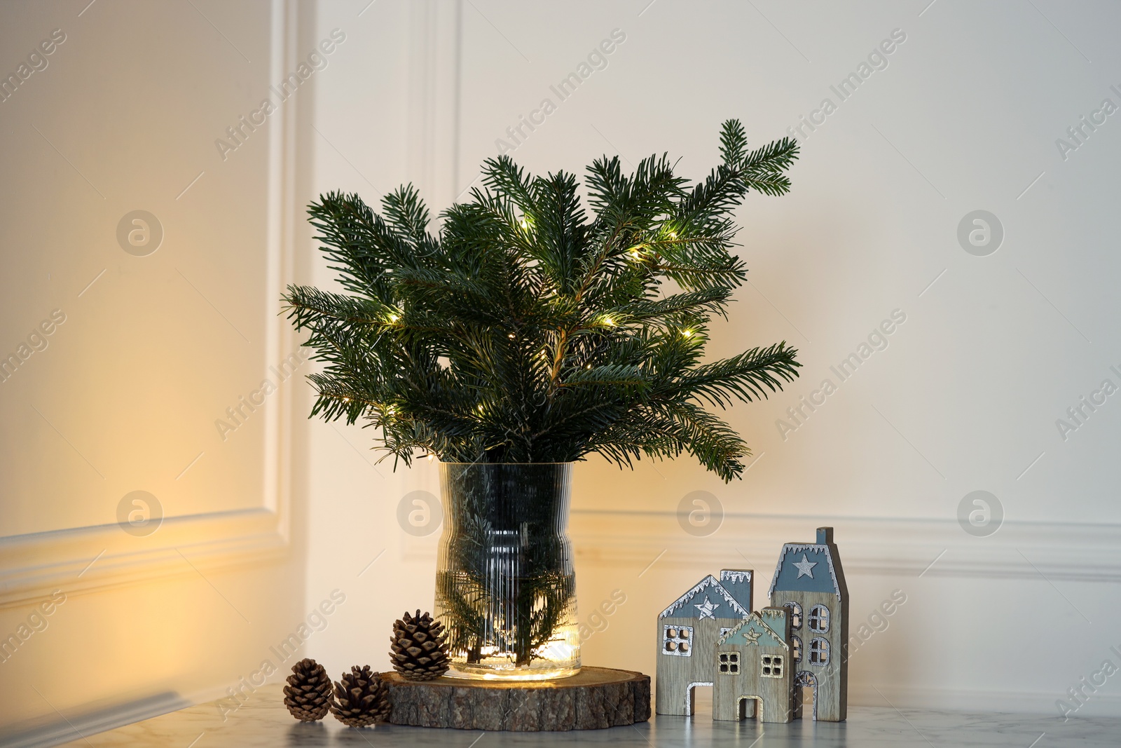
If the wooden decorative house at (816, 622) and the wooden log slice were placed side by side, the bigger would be the wooden log slice.
